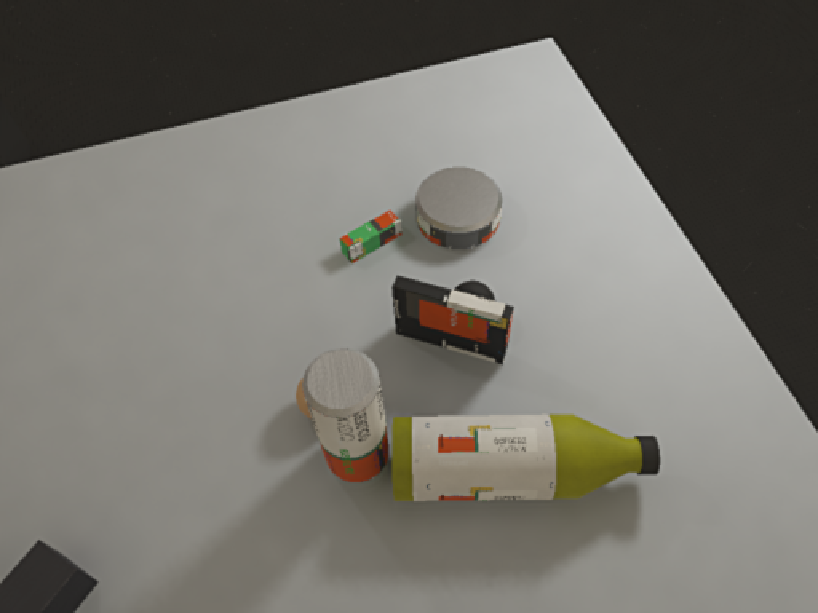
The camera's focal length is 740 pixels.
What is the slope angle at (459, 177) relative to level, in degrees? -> About 0 degrees
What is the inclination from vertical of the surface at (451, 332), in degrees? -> About 0 degrees
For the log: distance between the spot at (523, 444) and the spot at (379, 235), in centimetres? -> About 26.6 cm
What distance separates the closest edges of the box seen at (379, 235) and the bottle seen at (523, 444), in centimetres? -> About 18.7 cm
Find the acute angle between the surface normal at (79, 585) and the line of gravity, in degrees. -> About 90 degrees
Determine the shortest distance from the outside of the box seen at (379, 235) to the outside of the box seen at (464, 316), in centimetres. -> About 8.3 cm
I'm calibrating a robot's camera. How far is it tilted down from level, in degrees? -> About 57 degrees
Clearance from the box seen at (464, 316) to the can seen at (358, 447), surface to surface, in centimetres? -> About 9.2 cm
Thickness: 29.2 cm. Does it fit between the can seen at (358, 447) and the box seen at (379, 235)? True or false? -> False
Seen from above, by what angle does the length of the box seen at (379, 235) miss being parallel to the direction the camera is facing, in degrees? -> About 57 degrees
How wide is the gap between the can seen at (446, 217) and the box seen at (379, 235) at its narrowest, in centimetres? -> About 1.8 cm
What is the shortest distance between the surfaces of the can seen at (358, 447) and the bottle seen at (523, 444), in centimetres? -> About 0.5 cm
